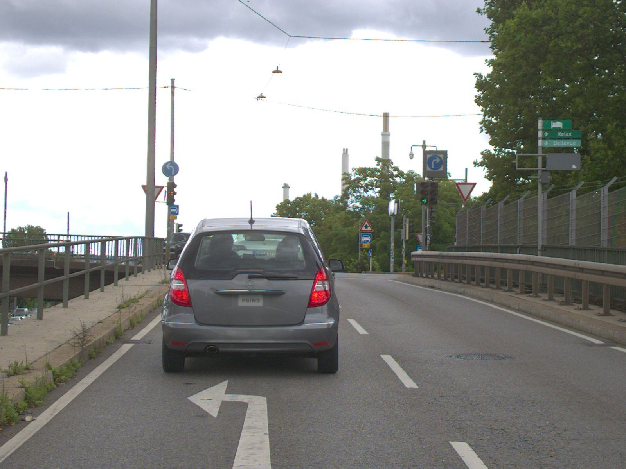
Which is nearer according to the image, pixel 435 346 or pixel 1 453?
pixel 1 453

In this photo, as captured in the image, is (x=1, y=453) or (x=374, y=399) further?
(x=374, y=399)

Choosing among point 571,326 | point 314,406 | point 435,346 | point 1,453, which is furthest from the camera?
point 571,326

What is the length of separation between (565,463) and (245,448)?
6.96 feet

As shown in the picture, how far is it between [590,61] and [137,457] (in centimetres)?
2353

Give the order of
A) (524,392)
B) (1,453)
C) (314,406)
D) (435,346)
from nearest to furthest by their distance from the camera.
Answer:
(1,453)
(314,406)
(524,392)
(435,346)

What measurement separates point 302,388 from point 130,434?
2844 mm

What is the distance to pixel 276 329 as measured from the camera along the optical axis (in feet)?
41.1

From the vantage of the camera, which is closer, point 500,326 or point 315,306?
point 315,306

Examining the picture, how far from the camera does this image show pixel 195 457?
8.71m

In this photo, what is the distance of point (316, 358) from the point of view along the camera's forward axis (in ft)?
42.2

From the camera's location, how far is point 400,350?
1613cm

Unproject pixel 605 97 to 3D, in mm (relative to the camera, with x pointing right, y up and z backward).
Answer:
(7133, 3314, -32694)

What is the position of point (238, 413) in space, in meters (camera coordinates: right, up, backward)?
(-0.59, -1.41, -10.62)

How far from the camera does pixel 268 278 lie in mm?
12489

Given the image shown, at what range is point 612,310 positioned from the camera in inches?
864

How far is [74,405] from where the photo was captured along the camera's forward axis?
11.0 m

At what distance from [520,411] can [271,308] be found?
2679 mm

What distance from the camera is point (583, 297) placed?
83.0 ft

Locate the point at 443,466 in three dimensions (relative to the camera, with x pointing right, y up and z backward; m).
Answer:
(0.82, -1.45, -8.48)

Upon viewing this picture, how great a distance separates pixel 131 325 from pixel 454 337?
434 cm

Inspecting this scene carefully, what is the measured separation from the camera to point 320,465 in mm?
8425

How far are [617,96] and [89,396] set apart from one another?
22526mm
